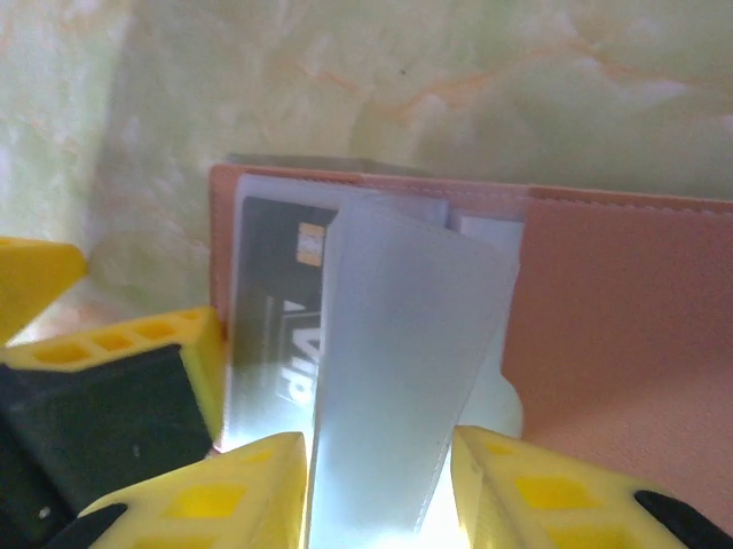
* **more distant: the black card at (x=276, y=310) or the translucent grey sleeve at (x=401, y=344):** black card
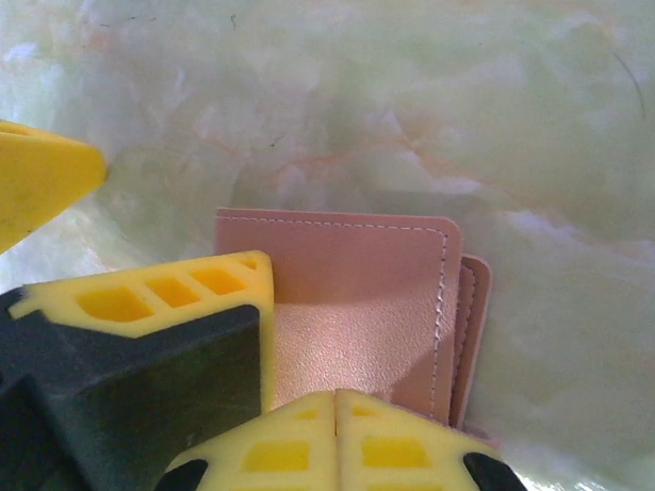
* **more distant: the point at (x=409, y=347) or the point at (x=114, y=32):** point at (x=114, y=32)
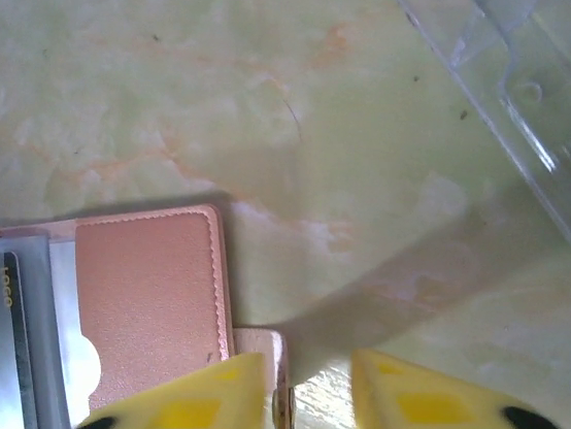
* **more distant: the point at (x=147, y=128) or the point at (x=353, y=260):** point at (x=147, y=128)
